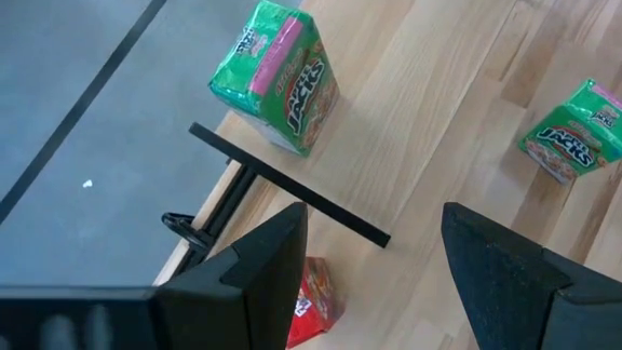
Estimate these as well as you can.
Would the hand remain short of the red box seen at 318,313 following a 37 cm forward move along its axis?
No
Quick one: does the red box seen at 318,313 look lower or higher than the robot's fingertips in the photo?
Lower
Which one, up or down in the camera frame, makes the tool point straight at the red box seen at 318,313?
Down
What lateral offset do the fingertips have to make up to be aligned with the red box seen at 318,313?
Left by 3.8 cm
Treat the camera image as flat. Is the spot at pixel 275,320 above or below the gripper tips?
Below
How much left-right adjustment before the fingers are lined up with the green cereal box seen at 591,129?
Right by 21.8 cm
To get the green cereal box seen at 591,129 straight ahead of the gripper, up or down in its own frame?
Down
